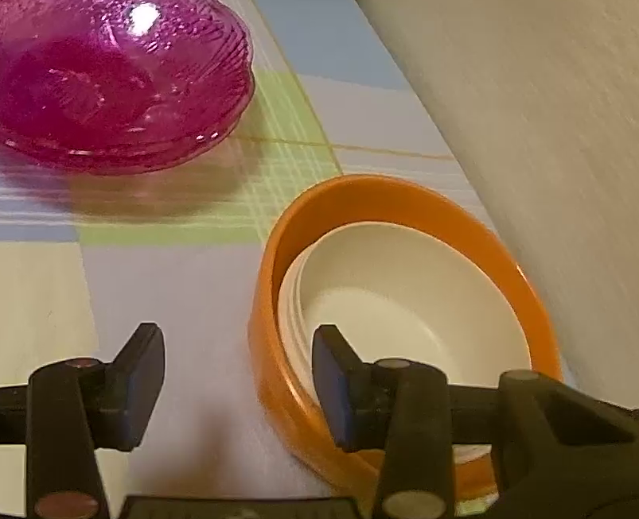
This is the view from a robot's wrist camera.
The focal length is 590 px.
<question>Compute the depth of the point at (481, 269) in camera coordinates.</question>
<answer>0.288 m.</answer>
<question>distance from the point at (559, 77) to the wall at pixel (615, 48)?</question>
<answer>0.050 m.</answer>
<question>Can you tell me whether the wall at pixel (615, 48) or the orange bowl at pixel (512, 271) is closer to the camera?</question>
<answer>The orange bowl.</answer>
